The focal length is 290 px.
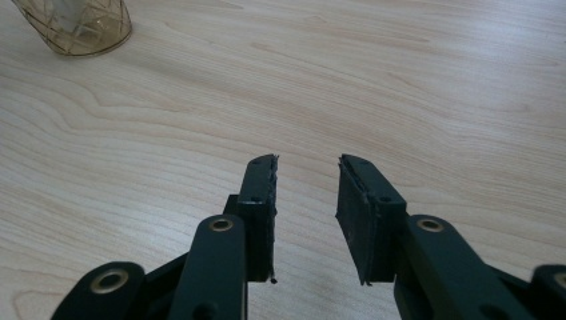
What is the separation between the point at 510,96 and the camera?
208 mm

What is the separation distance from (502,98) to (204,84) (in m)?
0.218

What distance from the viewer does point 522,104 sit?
20.3 cm

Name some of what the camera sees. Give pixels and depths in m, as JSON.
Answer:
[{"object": "tabletop", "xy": [401, 100], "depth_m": 0.207}]

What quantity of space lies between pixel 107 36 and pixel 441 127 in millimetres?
269

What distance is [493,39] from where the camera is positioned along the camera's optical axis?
249 millimetres

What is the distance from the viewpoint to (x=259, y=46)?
0.248 meters

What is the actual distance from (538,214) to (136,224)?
21.6 centimetres

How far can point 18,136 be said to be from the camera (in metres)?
0.192

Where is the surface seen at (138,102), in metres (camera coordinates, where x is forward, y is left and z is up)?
(0.210, 0.105, 0.042)

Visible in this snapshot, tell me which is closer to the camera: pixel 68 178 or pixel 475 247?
pixel 475 247

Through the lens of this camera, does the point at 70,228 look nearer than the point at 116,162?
Yes

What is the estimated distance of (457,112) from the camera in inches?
7.84

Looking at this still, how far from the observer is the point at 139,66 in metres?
0.235

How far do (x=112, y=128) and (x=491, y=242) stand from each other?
0.235m

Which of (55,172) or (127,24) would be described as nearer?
(55,172)

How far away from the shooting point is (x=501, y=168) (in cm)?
17.2

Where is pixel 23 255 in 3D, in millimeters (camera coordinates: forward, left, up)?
(146, 131, -49)
